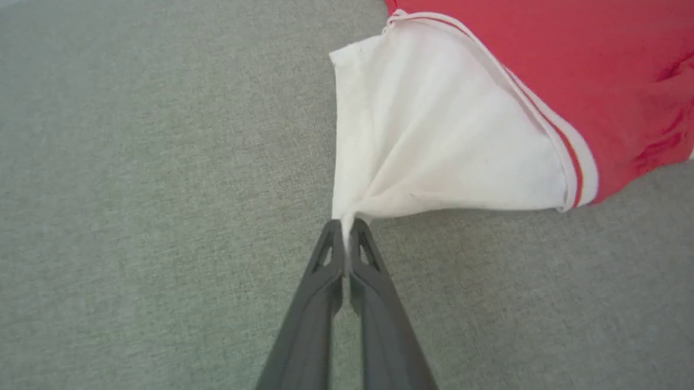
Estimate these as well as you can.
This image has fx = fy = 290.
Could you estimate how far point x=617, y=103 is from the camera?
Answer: Estimated at 16.4cm.
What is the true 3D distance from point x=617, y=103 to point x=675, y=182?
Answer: About 5.8cm.
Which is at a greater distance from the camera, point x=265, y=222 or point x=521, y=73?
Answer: It would be point x=521, y=73.
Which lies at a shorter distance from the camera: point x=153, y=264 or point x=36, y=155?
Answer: Point x=153, y=264 is in front.
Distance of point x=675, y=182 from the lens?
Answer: Around 15.4cm.
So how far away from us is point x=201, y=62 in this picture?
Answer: 19.2cm, roughly.
